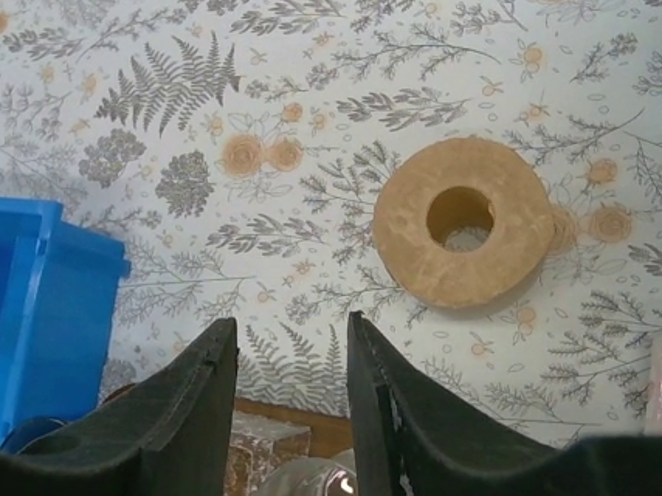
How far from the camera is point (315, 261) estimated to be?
50.2cm

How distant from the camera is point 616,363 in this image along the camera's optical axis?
430 millimetres

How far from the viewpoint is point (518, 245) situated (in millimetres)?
357

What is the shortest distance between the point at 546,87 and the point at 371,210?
0.163 metres

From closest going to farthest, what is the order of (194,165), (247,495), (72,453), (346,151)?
(72,453)
(247,495)
(346,151)
(194,165)

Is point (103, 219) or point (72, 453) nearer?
point (72, 453)

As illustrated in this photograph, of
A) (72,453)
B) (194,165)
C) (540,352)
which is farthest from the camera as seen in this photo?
(194,165)

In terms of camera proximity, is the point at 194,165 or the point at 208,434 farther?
the point at 194,165

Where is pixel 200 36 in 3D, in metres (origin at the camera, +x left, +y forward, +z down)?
(0.124, 0.573, -0.201)

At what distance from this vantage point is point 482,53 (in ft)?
1.624

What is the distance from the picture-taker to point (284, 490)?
0.364m

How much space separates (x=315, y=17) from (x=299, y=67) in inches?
1.88

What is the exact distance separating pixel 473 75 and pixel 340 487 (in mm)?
328

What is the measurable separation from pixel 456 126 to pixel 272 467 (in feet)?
0.961

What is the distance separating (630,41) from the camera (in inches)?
18.34

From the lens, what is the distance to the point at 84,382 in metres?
0.513

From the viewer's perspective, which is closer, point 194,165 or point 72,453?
point 72,453

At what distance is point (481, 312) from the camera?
459mm

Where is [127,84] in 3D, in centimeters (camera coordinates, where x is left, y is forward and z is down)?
(19.9, 58.7, -16.0)

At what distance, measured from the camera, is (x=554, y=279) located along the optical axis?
450mm

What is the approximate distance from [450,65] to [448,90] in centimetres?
2.2

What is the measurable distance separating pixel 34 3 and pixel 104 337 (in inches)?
14.99

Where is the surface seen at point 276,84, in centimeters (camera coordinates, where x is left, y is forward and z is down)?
(4.9, 54.2, -14.6)
